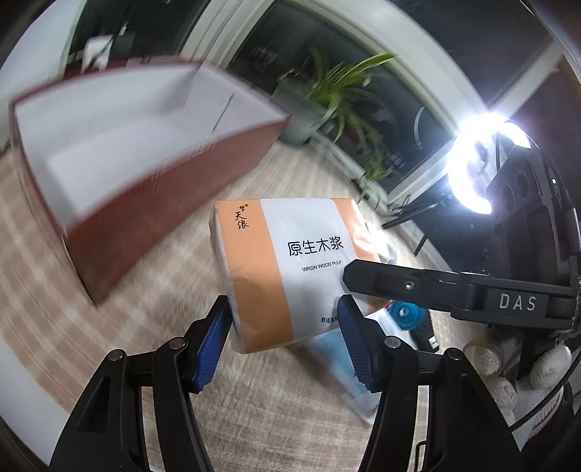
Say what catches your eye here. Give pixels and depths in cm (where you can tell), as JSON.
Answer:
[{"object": "ring light", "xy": [472, 163]}, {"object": "orange-and-white tissue pack", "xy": [287, 265], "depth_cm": 11.6}, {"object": "dark red open box", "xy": [153, 203], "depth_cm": 12.2}]

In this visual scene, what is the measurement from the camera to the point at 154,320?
5.80 inches

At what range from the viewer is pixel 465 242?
2.120 ft

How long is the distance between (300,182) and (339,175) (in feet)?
0.607

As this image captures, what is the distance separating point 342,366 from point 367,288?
13.8 cm

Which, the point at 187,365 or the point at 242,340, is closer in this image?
the point at 187,365

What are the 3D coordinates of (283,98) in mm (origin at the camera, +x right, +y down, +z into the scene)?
(-6, -283, 378)

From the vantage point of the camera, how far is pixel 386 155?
1.822ft

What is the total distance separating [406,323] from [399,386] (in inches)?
13.04

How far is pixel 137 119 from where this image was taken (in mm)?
234

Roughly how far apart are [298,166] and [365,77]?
0.219m

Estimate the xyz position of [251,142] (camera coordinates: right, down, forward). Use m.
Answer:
(-0.036, -0.103, 0.216)

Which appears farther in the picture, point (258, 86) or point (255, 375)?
point (258, 86)

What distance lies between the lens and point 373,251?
14.4cm

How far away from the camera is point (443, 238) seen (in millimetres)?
668

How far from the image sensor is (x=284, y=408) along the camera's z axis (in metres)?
0.164

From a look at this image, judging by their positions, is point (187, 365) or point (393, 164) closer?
point (187, 365)

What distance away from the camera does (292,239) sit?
4.89 inches
